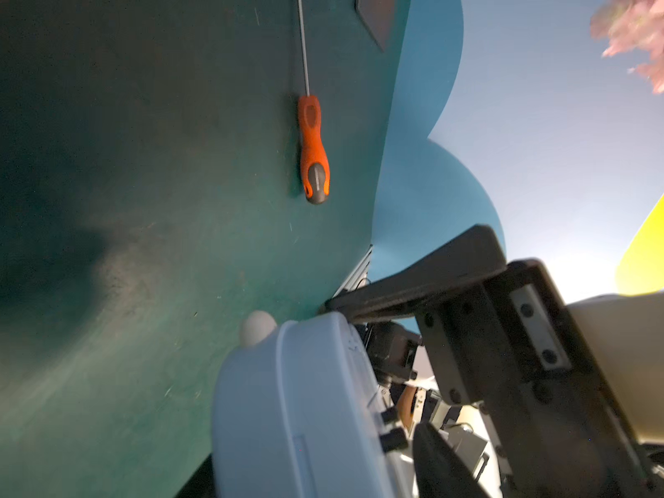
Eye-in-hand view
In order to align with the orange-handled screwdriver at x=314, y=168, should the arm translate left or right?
Left
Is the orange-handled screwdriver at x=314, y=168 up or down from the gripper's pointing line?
Up
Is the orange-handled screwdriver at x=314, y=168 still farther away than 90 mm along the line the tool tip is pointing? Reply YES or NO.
YES
